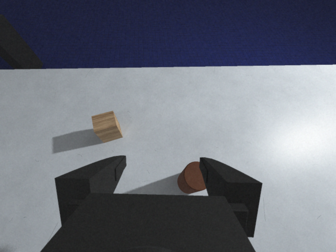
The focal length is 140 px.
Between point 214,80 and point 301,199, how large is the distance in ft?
1.145

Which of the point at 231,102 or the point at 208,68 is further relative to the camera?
the point at 208,68

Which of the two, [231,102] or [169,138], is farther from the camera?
[231,102]

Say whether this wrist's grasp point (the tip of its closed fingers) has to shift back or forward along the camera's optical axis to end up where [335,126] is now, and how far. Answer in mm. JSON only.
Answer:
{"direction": "forward", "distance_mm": 233}

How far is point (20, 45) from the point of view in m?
1.321

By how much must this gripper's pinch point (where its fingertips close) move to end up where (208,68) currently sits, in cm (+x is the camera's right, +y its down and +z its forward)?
(13.8, -22.4, 31.1)

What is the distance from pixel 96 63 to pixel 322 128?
6.319 ft

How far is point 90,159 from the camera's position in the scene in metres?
0.301

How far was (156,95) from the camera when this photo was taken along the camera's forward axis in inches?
15.56

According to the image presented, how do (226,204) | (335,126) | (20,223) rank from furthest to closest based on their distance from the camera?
(335,126) → (20,223) → (226,204)

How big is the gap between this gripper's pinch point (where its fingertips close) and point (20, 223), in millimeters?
294

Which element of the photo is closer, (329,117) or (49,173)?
(49,173)

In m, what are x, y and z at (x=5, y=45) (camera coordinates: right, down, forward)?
(-1.356, -0.673, 1.180)

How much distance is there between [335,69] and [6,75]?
105.2 centimetres

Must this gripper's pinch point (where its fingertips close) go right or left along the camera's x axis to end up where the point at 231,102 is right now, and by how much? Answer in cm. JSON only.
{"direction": "right", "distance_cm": 18.5}

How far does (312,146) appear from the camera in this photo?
1.151ft

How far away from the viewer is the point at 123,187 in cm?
28.0

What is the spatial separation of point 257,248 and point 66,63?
6.984 ft

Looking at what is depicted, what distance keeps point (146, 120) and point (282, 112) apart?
1.229 ft

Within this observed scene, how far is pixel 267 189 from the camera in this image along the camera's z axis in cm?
29.5

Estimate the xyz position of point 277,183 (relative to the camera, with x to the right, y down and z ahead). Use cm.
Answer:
(23.4, 12.2, 30.3)

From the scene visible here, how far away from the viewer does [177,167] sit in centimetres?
30.5

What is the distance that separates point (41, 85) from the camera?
38.6cm

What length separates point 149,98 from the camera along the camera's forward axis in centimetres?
38.8

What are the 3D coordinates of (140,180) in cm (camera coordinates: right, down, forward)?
(-5.5, 11.0, 28.8)

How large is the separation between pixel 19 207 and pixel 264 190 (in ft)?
1.531

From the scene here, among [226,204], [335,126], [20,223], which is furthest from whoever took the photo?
[335,126]
